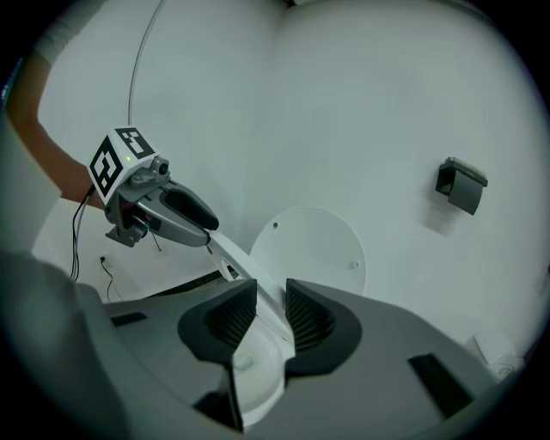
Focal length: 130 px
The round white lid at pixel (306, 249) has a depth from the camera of 0.35 meters.
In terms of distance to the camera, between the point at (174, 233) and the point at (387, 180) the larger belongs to the point at (387, 180).
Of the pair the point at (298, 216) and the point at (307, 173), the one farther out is the point at (307, 173).
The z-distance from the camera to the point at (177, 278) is 0.73 meters.
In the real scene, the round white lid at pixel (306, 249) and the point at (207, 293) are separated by 0.31 meters, point to point.
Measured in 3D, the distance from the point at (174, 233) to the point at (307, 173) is 0.61 meters.
